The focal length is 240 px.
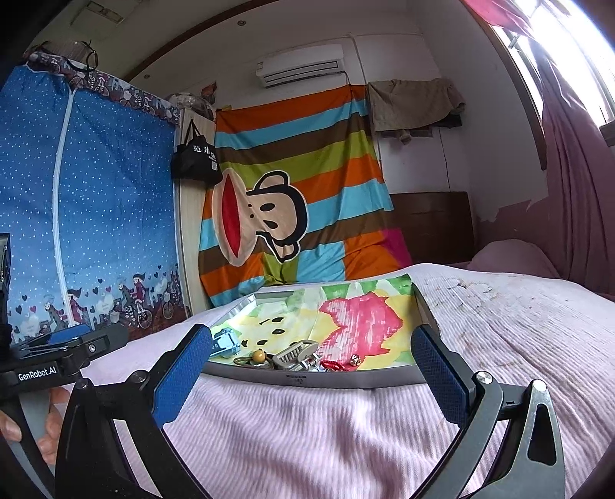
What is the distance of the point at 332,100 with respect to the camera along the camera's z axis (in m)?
1.61

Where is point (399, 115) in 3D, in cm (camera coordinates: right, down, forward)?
(67.4, -107.4, 144.0)

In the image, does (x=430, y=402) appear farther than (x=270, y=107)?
No

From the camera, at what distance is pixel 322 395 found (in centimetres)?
22.4

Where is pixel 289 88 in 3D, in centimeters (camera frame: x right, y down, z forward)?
(-17.8, -155.8, 173.6)

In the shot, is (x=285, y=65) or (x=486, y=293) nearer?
(x=486, y=293)

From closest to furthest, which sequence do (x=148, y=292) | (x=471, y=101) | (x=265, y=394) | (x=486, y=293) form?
(x=265, y=394) → (x=486, y=293) → (x=148, y=292) → (x=471, y=101)

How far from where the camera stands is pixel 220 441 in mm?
163

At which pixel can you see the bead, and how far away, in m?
(258, 356), 0.295 m

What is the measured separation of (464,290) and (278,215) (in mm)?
1367

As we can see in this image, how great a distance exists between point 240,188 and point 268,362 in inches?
57.83

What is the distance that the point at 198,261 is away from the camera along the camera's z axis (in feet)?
4.73

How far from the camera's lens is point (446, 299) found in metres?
0.37

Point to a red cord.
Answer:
[334,365]

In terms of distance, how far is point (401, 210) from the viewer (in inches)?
61.61

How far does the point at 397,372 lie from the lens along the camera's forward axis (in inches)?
8.31

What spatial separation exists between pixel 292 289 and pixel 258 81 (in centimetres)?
225.0

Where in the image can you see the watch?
(227, 343)

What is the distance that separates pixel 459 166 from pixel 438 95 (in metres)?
0.60

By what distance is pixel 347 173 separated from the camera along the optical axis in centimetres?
152.8
